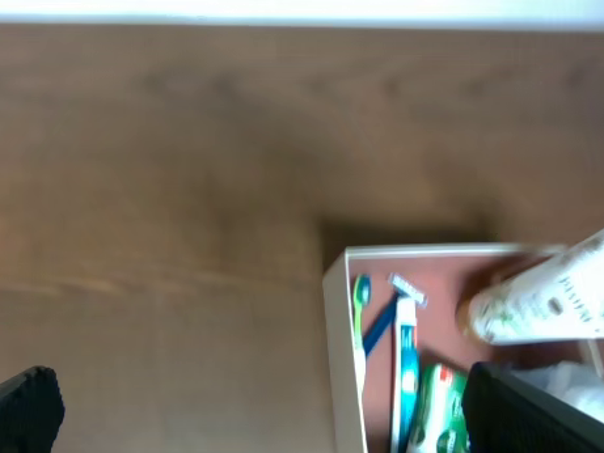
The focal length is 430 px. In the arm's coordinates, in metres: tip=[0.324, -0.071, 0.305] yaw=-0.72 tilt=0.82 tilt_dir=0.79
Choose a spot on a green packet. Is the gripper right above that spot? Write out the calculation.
Green packet: pixel (439, 440)
Where the gripper would land: (227, 395)
Offset right in the picture ≈ 0.178 m
Offset up in the picture ≈ -0.036 m
Picture right, in the arm's axes = (cos(yaw), sin(yaw)) = (cos(-0.72), sin(-0.72)) = (0.752, -0.659)
Picture up, in the arm's axes = (-sin(yaw), cos(yaw)) = (0.659, 0.752)
Move = offset right × picture right + offset up × picture up = 0.178 × (0.752, -0.659) + (-0.036) × (0.659, 0.752) = (0.110, -0.144) m
New position = tip + move = (0.324, -0.071) + (0.110, -0.144) = (0.434, -0.215) m
Length of the move = √(0.110² + (-0.144)²) = 0.181 m
Lined up (within 0.02 m)? 0.181 ≥ 0.02, so no
